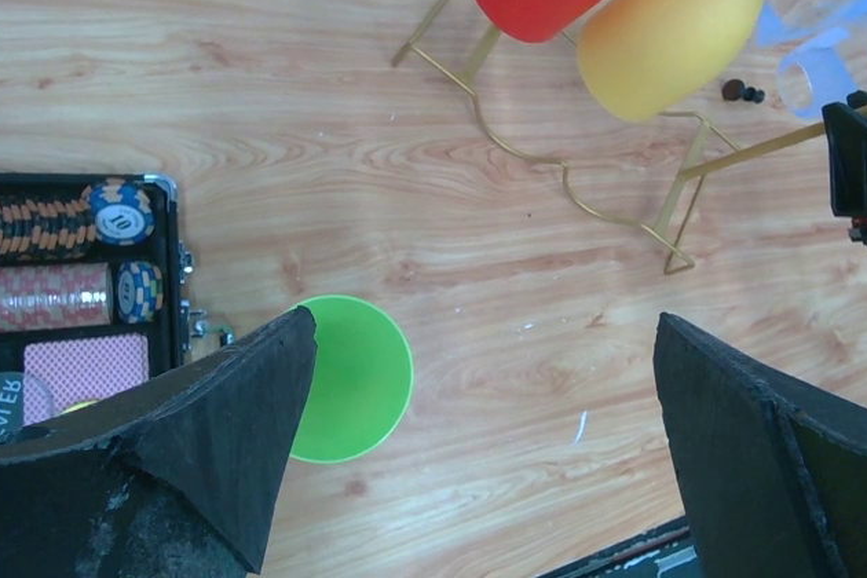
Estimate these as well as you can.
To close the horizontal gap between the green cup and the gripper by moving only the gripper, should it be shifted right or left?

left

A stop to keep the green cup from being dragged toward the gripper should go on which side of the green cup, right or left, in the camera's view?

right

